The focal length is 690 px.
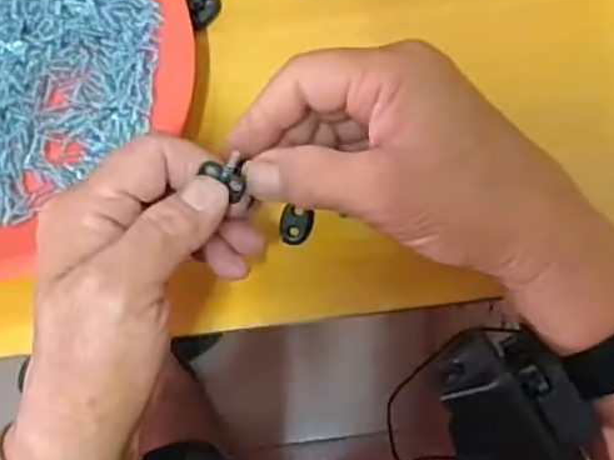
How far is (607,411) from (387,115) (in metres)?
0.137

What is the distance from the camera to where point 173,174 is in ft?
0.841

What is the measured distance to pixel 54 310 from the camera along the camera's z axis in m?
0.232

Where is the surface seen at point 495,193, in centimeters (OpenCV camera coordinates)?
(6.3, -1.2, 22.9)

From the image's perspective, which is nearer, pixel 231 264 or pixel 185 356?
pixel 231 264

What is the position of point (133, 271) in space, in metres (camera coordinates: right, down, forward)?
(-0.056, 0.014, 0.227)

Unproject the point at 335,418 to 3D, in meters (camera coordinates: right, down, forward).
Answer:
(0.036, 0.225, 0.817)

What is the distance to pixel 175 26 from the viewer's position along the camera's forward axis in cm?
33.6

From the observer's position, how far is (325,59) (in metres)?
0.248

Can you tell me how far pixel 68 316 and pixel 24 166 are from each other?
5.54 inches

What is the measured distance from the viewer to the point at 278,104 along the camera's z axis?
257 millimetres

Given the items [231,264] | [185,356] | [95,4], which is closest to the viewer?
[231,264]

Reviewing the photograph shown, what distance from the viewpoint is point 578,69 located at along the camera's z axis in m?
0.337

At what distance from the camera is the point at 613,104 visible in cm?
33.3

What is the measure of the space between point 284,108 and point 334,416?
62.3cm

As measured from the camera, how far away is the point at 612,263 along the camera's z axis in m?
0.245

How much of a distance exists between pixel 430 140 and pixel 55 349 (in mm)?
144

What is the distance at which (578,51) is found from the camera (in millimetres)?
338

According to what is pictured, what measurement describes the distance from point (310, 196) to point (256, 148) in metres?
0.030

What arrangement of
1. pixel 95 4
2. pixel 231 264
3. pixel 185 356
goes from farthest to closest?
1. pixel 185 356
2. pixel 95 4
3. pixel 231 264

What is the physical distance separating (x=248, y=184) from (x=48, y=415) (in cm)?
10.9

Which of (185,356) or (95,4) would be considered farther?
(185,356)
